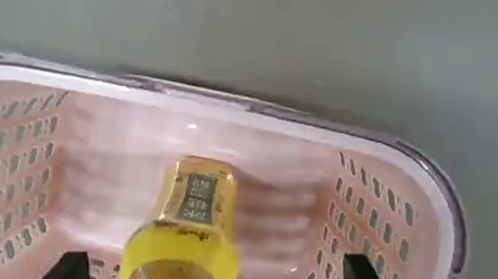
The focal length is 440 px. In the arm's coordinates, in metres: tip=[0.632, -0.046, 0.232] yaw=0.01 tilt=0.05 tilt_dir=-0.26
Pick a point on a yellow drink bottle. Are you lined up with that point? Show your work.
Yellow drink bottle: pixel (175, 263)
Spot straight below the gripper: (224, 138)
Offset right in the image ≈ -0.022 m
Offset up in the image ≈ -0.029 m
Image right, in the arm's axes = (cos(yaw), sin(yaw)) = (cos(0.01), sin(0.01)) = (1.000, 0.010)
Image up, in the arm's axes = (-sin(yaw), cos(yaw)) = (-0.010, 1.000)
Move = offset right * image right + offset up * image up = -0.022 * (1.000, 0.010) + (-0.029) * (-0.010, 1.000) = (-0.022, -0.029) m
Target = tip + move = (0.632, -0.046) + (-0.022, -0.029) = (0.610, -0.075) m
Length of the move = sqrt((-0.022)^2 + (-0.029)^2) = 0.036 m
Lined up (within 0.02 m)? 0.036 >= 0.02, so no
